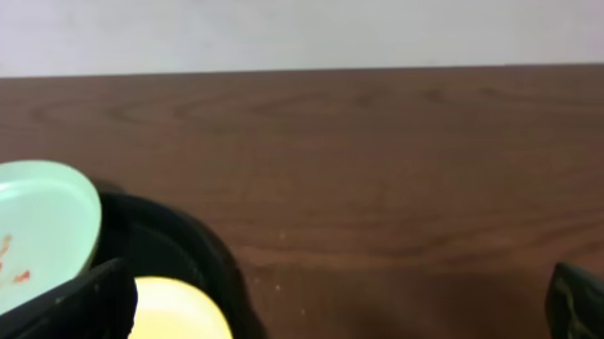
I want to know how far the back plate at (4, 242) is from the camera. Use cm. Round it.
37 cm.

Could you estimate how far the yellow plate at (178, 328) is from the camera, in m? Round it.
0.29 m.

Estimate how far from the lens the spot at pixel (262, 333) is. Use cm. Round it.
31 cm.

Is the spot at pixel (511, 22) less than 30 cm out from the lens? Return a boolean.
False

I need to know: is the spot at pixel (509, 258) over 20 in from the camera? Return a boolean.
False

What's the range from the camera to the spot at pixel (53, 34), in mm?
615 mm.

